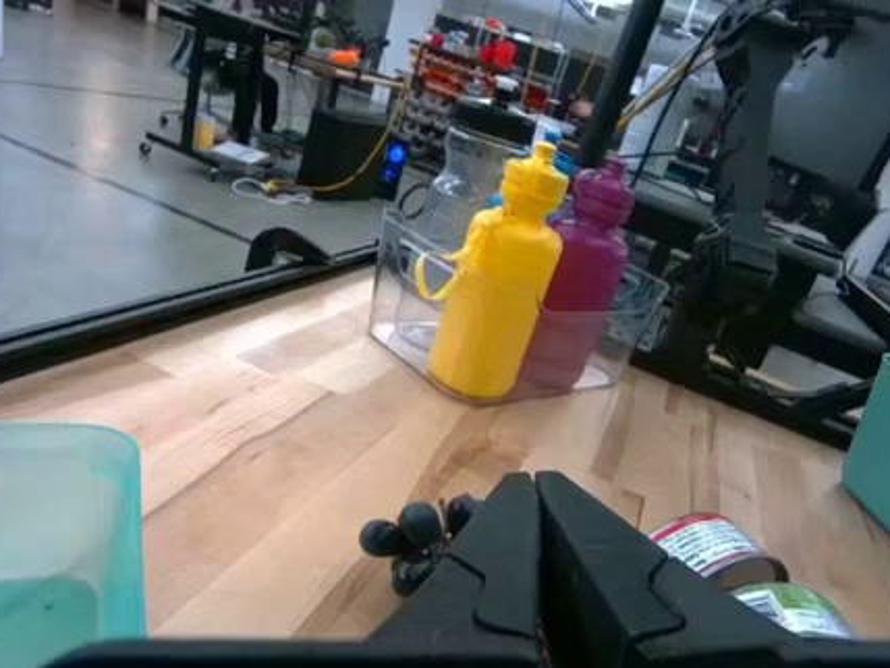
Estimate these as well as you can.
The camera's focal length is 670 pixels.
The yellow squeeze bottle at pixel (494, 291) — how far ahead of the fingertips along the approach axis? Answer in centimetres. About 39.1 cm.
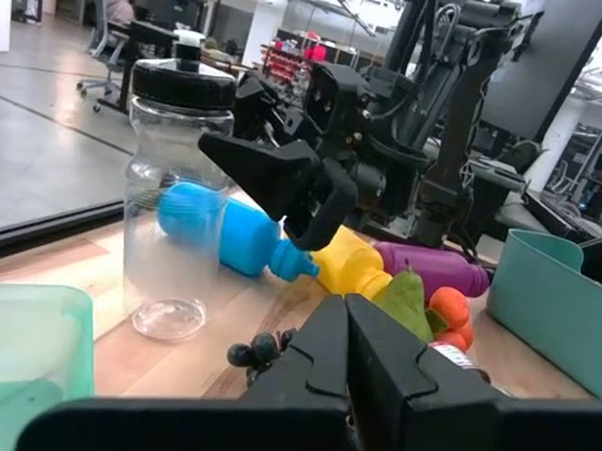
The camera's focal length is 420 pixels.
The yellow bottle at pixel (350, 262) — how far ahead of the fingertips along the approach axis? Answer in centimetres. About 33.4 cm.
